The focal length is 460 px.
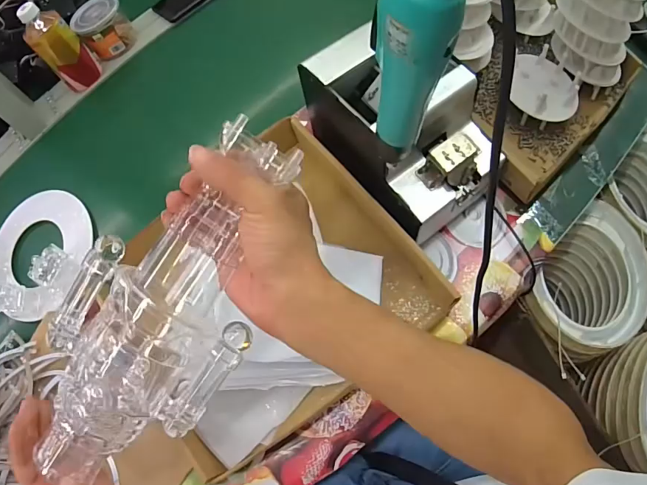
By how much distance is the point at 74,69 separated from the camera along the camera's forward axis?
603 mm

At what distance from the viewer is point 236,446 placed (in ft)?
1.38

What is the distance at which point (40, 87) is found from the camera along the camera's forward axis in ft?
2.13

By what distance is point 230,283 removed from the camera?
288 mm

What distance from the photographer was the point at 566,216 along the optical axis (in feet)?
1.65

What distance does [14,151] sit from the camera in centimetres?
61.4

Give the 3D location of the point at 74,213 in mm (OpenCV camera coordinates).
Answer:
(-336, -45, 553)

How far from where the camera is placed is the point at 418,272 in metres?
0.47

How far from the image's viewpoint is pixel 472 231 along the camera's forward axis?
496 mm

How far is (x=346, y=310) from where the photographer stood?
271 mm

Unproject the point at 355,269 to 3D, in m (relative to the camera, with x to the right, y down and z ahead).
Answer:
(0.033, 0.028, 0.466)

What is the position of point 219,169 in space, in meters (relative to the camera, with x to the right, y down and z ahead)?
(-0.059, -0.043, 0.256)
